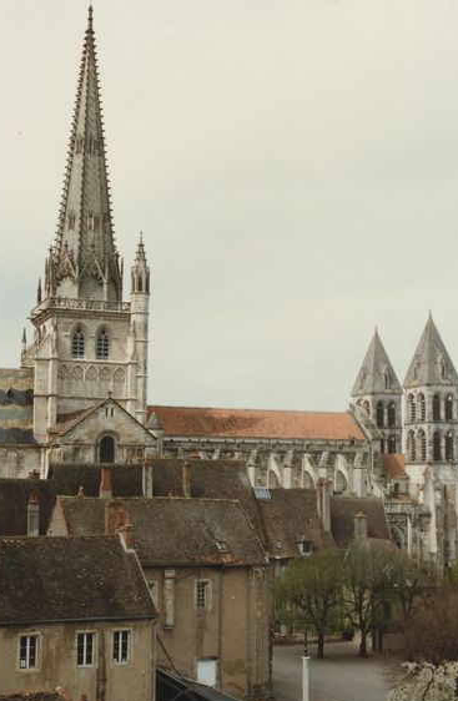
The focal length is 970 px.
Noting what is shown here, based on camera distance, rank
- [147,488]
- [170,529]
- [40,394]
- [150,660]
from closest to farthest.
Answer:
[150,660], [170,529], [147,488], [40,394]

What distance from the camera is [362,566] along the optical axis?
47.4 metres

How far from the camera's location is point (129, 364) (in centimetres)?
7605

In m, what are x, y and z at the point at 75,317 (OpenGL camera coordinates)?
(-11.94, 2.57, -75.56)

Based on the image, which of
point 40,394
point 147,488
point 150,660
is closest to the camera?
point 150,660

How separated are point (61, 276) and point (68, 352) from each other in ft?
20.2

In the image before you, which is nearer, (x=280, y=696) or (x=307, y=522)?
(x=280, y=696)

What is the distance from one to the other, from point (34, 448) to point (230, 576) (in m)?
38.0

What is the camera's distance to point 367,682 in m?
41.4

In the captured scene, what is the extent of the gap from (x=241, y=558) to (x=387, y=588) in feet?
45.4

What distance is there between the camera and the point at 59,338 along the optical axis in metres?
74.8

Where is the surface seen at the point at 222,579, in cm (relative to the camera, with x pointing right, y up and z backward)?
(-23, -849, -3604)

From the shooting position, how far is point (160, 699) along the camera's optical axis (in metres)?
31.7

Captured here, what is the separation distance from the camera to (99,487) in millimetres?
44638

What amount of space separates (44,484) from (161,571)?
401 inches

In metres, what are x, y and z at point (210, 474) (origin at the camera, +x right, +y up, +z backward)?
(-0.89, -5.88, -46.05)

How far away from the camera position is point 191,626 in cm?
3510

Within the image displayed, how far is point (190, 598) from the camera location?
3530 centimetres

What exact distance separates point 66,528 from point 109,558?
550 cm

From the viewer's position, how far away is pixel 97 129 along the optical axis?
78.8m

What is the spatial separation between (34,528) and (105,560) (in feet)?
33.1

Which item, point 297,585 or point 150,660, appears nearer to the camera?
point 150,660

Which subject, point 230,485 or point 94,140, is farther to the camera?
point 94,140
